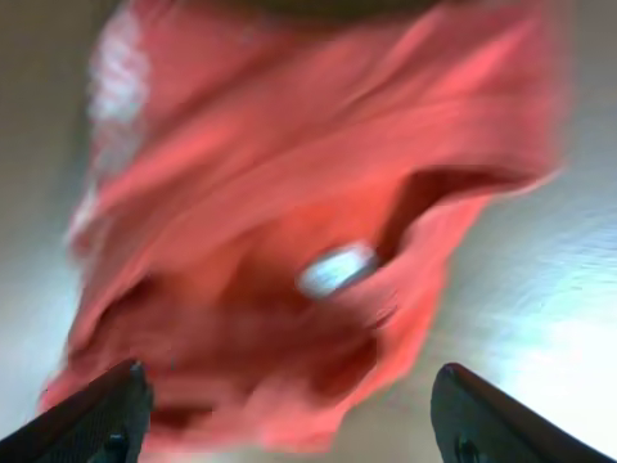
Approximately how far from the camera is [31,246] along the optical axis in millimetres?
286

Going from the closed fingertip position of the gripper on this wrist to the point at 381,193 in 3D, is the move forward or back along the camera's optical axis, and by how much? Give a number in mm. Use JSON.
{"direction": "forward", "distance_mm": 100}

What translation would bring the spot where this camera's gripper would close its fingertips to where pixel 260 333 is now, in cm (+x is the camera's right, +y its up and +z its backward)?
(-2.2, -2.1, -13.0)

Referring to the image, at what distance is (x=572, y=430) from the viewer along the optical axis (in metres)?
0.24

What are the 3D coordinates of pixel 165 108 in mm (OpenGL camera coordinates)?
(-68, 58, -195)

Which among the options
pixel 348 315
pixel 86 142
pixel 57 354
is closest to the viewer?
pixel 348 315

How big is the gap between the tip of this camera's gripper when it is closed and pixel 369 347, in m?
0.13

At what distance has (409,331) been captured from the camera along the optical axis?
0.22 metres

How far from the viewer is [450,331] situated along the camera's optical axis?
0.758 ft

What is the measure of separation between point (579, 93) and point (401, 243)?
9.3 centimetres

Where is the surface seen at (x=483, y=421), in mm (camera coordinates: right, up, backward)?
(30, -33, -74)

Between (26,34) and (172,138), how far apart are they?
112 millimetres

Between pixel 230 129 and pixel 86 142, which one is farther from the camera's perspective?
pixel 86 142

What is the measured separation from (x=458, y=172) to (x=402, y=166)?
0.03 metres

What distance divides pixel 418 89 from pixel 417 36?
21mm

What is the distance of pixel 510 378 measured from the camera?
0.23 m

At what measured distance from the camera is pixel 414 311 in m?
0.21

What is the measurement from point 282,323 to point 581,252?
0.486 feet

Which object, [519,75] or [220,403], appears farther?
[220,403]

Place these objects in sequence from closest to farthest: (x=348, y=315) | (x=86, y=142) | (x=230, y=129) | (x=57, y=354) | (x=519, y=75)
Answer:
(x=519, y=75)
(x=230, y=129)
(x=348, y=315)
(x=86, y=142)
(x=57, y=354)

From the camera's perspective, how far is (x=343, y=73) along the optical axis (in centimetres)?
17.6

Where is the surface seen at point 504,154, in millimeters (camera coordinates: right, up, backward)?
(84, 33, -181)

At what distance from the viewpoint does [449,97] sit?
0.17 m

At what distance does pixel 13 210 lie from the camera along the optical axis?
0.28 metres

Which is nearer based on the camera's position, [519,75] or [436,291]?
[519,75]

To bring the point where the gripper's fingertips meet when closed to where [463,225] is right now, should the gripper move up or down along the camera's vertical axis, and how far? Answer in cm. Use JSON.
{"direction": "up", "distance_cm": 3.7}
